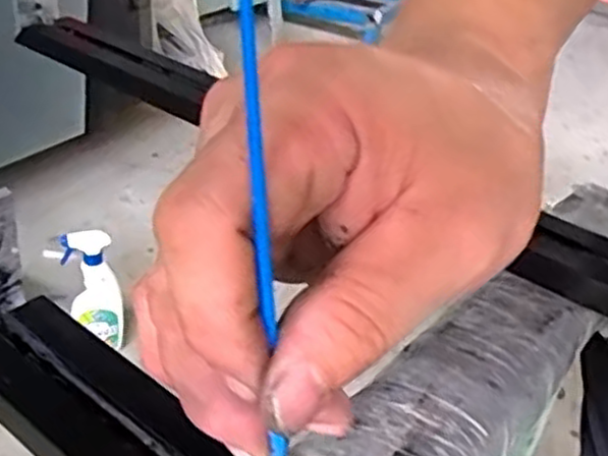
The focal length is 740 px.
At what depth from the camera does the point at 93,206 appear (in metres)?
1.779

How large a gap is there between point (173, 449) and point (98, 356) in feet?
0.154

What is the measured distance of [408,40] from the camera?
24.1 centimetres

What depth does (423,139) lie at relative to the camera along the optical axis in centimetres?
17.8

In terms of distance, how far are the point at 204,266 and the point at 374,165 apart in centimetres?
4.8

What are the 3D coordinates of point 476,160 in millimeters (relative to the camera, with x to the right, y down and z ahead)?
(42, -16, 182)

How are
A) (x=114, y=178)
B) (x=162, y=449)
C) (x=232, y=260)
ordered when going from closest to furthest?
1. (x=232, y=260)
2. (x=162, y=449)
3. (x=114, y=178)

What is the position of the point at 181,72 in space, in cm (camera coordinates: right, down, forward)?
(-8.6, -10.9, 51.6)

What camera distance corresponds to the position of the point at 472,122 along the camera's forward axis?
184 millimetres

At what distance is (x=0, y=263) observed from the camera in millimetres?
262

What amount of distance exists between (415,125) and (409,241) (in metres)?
0.027

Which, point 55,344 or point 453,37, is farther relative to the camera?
point 55,344

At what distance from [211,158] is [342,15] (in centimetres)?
255.9

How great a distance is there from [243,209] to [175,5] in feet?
7.101

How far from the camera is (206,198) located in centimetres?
15.4

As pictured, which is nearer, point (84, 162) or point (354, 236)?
point (354, 236)

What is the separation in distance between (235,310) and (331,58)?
0.203 ft

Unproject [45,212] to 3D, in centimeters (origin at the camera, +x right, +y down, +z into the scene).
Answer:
(-62.5, -3.8, 175.9)

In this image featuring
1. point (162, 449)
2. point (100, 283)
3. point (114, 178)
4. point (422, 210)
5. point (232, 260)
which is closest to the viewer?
point (232, 260)

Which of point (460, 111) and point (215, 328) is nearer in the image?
point (215, 328)

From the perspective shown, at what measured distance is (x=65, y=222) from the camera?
1.729 metres

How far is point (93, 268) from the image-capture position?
1290mm

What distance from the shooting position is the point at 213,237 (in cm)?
15.4
